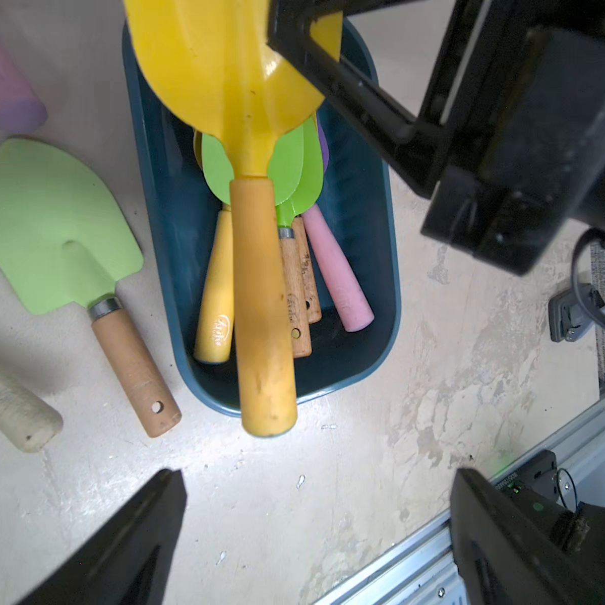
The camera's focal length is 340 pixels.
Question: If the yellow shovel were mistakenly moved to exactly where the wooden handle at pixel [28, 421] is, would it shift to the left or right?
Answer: left

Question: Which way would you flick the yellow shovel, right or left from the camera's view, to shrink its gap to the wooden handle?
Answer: left

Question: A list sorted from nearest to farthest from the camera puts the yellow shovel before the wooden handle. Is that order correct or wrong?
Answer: correct

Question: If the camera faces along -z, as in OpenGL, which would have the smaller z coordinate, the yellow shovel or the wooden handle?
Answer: the wooden handle

